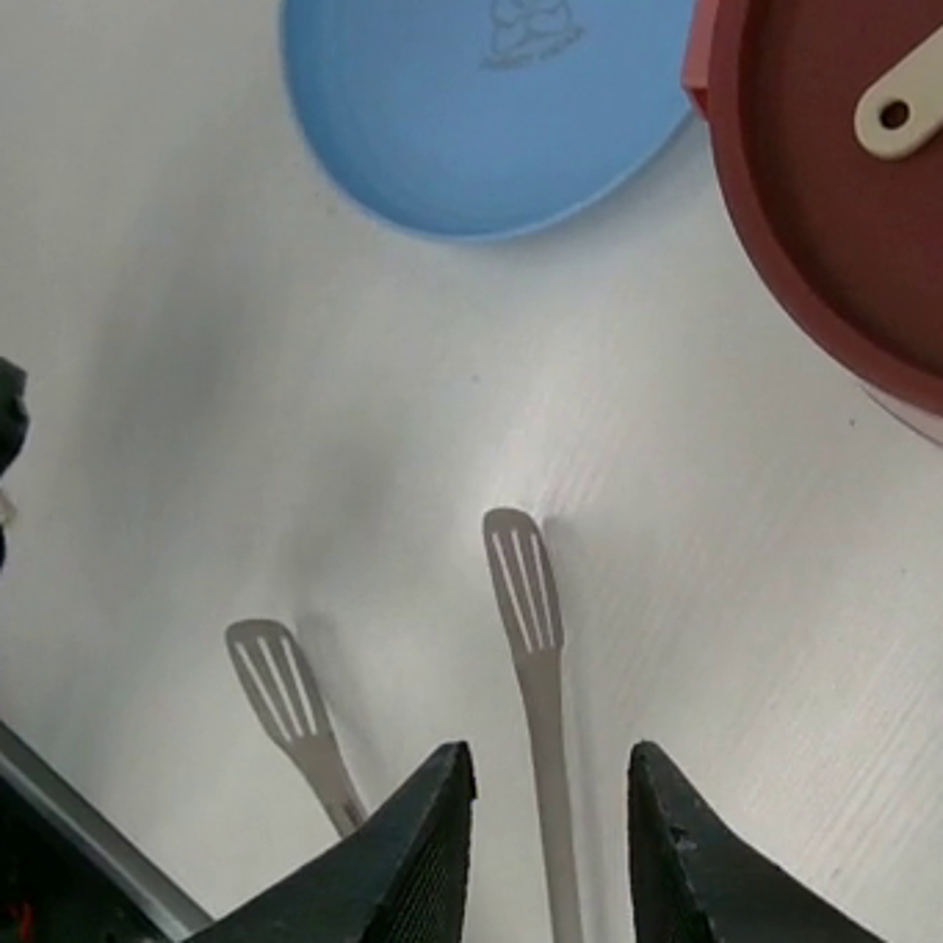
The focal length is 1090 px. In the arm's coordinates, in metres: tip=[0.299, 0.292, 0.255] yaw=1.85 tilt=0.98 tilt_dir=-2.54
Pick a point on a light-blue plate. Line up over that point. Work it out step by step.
Light-blue plate: at (479, 81)
Where the gripper would land: (850, 693)
Error right in the picture ≈ -0.139 m
Error up in the picture ≈ 0.235 m
Picture right, in the arm's axes = (cos(yaw), sin(yaw)) = (cos(1.85), sin(1.85)) = (-0.276, 0.961)
Picture up, in the arm's axes = (-sin(yaw), cos(yaw)) = (-0.961, -0.276)
Move = error right × picture right + error up × picture up = -0.139 × (-0.276, 0.961) + 0.235 × (-0.961, -0.276) = (-0.187, -0.198) m
Target = tip + move = (0.299, 0.292) + (-0.187, -0.198) = (0.112, 0.094) m
Distance to move = √((-0.187)² + (-0.198)²) = 0.272 m
Lined up before the move (within 0.02 m)? 0.272 ≥ 0.02, so no
